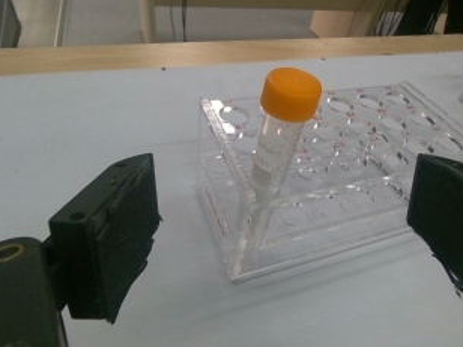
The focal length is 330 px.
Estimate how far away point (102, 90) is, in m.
0.302
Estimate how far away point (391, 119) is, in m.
0.207
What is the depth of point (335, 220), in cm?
19.7
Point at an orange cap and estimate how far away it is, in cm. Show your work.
Pixel: (292, 87)
Opposite edges: (263, 88), (317, 101)
Size in the image = √((317 - 263)² + (101 - 88)²) = 56 px
True size ≈ 2.0 cm
Distance = focal length × true size / size in the image = 330 × 2.0 / 56 = 11.8 cm
